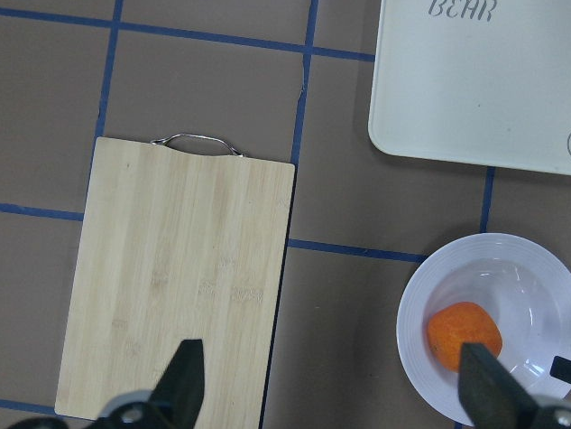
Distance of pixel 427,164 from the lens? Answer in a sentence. The estimated depth of pixel 427,164 from the camera is 20 inches.
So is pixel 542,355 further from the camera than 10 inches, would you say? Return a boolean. True
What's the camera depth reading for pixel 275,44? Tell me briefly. Looking through the camera, pixel 275,44 is about 20 inches away.
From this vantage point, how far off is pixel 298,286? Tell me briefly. Pixel 298,286 sits 20 inches from the camera.
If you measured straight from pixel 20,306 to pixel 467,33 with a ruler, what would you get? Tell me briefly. The Euclidean distance from pixel 20,306 to pixel 467,33 measures 25 inches.
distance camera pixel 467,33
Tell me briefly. Pixel 467,33 is at a depth of 20 inches.
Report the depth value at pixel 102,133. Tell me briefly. From the lens, pixel 102,133 is about 20 inches away.
